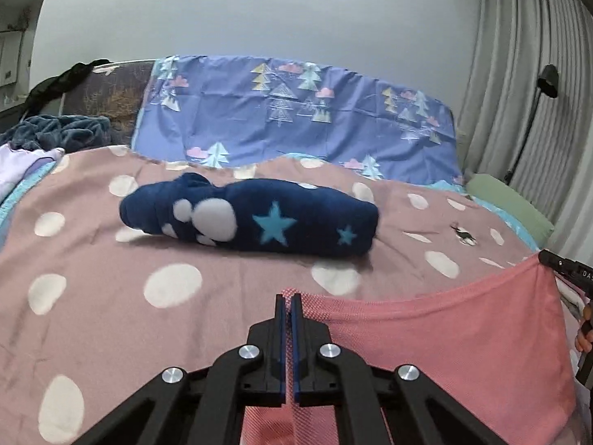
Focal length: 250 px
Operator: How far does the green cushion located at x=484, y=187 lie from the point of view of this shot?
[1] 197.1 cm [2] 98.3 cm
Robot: [2] 98.3 cm
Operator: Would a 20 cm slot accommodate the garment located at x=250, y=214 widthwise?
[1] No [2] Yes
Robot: [2] Yes
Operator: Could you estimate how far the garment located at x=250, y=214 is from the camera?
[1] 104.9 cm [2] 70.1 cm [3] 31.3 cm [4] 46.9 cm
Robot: [3] 31.3 cm
